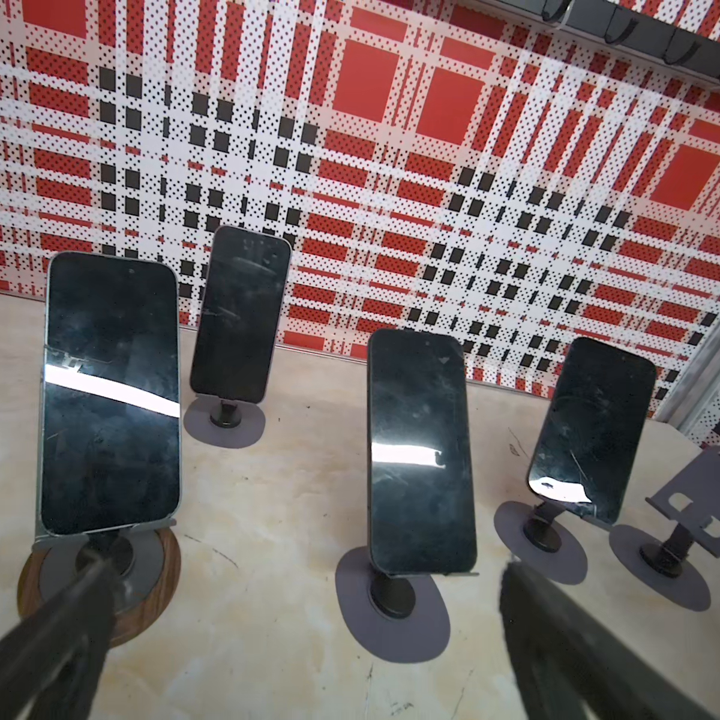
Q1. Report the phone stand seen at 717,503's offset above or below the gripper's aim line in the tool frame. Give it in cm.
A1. down by 17.8

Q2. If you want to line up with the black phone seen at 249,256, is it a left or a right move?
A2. left

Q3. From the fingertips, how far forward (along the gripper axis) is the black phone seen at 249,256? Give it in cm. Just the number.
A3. 30.0

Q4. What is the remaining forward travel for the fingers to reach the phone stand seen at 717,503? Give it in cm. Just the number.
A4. 19.7

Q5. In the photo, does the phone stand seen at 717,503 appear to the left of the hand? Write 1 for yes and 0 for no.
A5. 0

